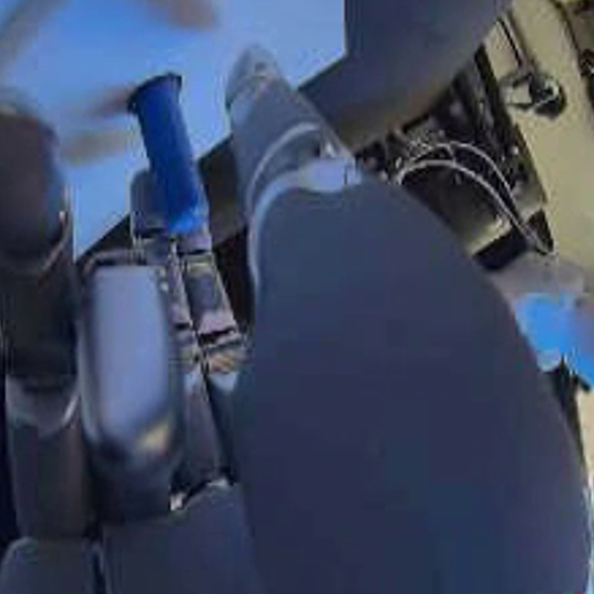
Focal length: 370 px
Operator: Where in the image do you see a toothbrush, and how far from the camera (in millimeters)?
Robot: I can't spot any toothbrush.
Operator: Say the depth of pixel 223,50. Use a full sentence.
Robot: The distance between the camera and pixel 223,50 comes out to 125 millimetres.
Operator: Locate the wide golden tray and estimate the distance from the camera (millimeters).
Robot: I can't spot any wide golden tray.
Operator: Any idea how far pixel 565,318 is from the blue peg at pixel 166,155? Use a full sentence.
Robot: Measured point to point, pixel 565,318 and the blue peg at pixel 166,155 are 496 millimetres apart.
